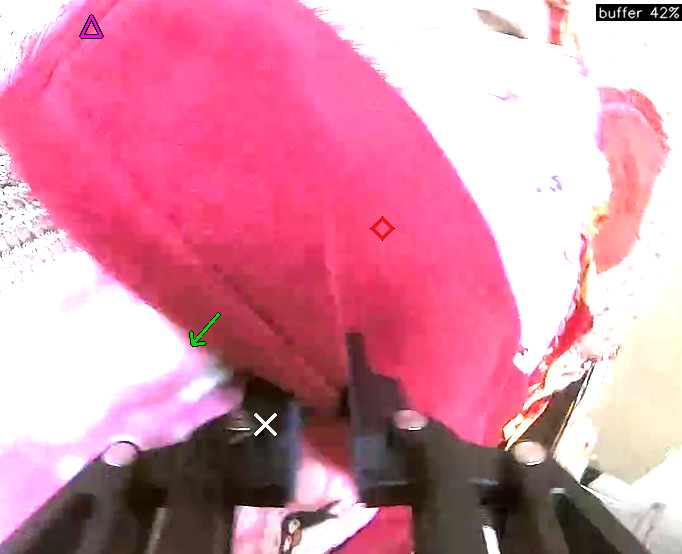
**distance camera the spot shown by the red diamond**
12.6 centimeters

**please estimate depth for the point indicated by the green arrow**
8.8 centimeters

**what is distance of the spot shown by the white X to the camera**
8.2 centimeters

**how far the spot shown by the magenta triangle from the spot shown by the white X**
9.6 centimeters

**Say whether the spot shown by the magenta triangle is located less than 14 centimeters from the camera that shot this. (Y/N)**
Y

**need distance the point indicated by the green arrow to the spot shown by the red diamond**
6.9 centimeters

